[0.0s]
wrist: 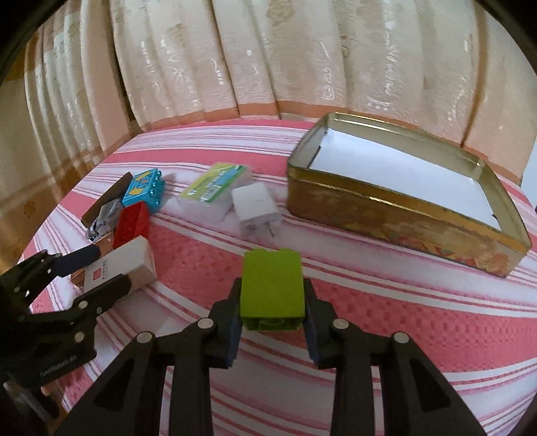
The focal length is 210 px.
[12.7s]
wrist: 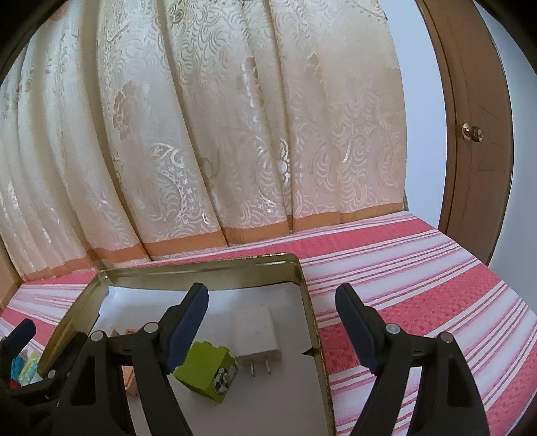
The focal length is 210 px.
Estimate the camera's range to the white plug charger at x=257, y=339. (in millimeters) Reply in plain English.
The depth of the white plug charger at x=257, y=339 is 153 mm.
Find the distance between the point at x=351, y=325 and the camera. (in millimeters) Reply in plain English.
The range from the camera to the point at x=351, y=325 is 79 mm.
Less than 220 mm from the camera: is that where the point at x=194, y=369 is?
Yes.
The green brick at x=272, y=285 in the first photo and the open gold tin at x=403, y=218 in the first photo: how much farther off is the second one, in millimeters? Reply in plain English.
Depth-wise, the open gold tin at x=403, y=218 in the first photo exceeds the green brick at x=272, y=285 in the first photo by 42 mm.
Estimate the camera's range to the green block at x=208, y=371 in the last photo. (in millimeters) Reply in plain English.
Looking through the camera, the green block at x=208, y=371 in the last photo is about 118 mm away.
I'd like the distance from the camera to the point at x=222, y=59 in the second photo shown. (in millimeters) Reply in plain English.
The distance between the lens and the point at x=222, y=59 in the second photo shown is 206 mm.
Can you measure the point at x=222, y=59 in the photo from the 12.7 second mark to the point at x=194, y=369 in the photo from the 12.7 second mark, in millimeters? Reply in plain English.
The segment joining the point at x=222, y=59 in the photo from the 12.7 second mark and the point at x=194, y=369 in the photo from the 12.7 second mark has a length of 348 mm.
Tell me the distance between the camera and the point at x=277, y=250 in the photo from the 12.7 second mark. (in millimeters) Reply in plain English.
The point at x=277, y=250 in the photo from the 12.7 second mark appears at a camera distance of 325 mm.
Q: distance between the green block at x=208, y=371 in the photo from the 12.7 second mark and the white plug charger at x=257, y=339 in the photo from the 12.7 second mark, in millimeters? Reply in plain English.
The direct distance between the green block at x=208, y=371 in the photo from the 12.7 second mark and the white plug charger at x=257, y=339 in the photo from the 12.7 second mark works out to 50 mm.
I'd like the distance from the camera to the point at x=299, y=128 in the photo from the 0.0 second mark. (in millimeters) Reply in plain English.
Looking through the camera, the point at x=299, y=128 in the photo from the 0.0 second mark is about 360 mm away.
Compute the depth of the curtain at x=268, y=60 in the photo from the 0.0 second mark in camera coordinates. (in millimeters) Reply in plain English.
The curtain at x=268, y=60 in the photo from the 0.0 second mark has a depth from the camera of 327 mm.
